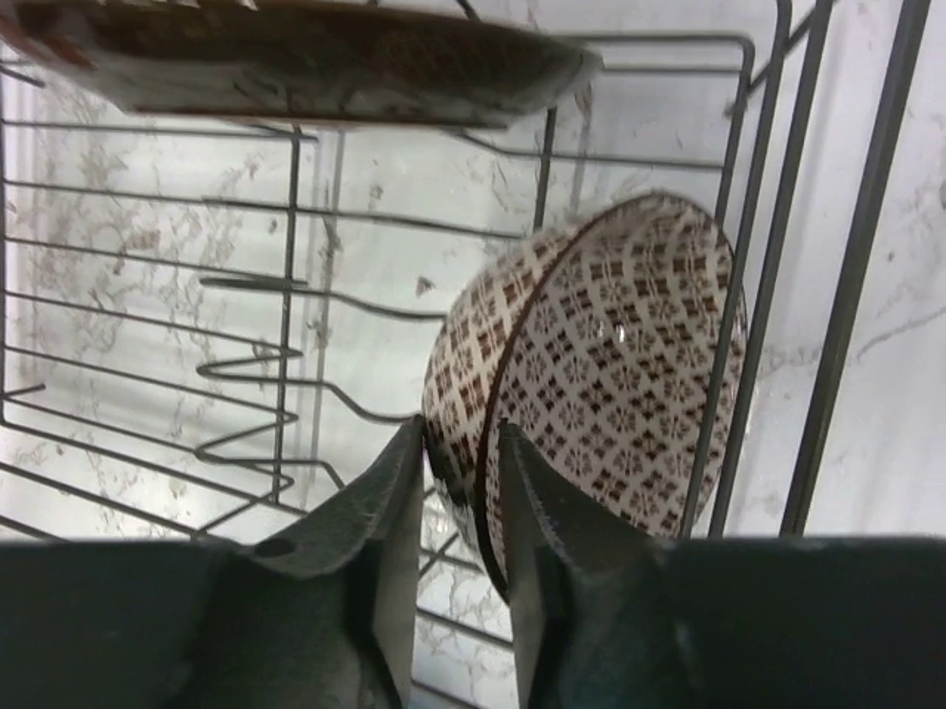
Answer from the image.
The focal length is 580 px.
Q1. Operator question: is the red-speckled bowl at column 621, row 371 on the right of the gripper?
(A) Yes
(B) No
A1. (A)

